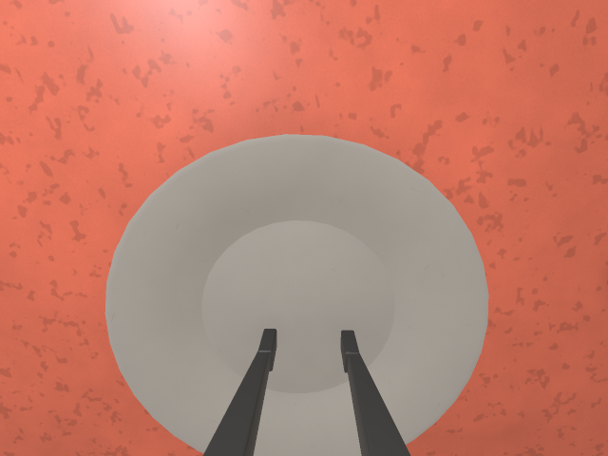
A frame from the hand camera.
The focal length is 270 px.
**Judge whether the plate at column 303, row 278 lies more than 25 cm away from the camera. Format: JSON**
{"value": false}

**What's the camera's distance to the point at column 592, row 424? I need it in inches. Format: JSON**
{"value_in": 7.8}

